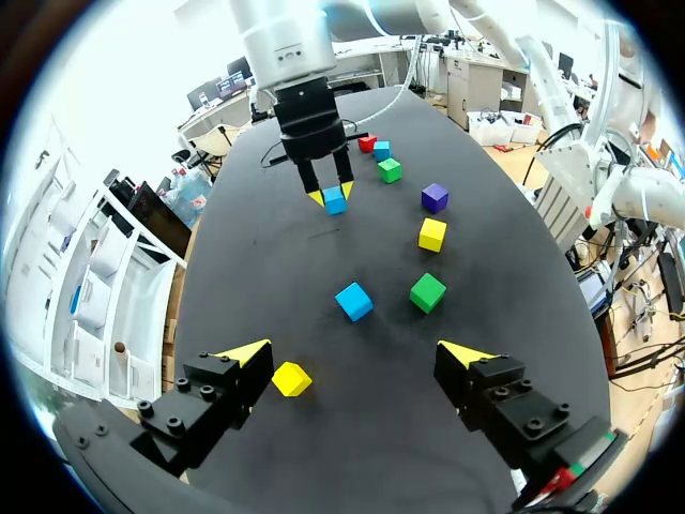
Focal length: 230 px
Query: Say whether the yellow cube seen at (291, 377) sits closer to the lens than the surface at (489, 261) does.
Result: yep
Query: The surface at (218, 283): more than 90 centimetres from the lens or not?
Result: nope
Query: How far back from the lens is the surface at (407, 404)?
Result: approx. 21.0 centimetres
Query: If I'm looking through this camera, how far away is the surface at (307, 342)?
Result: approx. 27.0 centimetres
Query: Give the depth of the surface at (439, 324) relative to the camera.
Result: approx. 24.8 centimetres
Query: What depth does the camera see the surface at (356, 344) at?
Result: approx. 25.8 centimetres
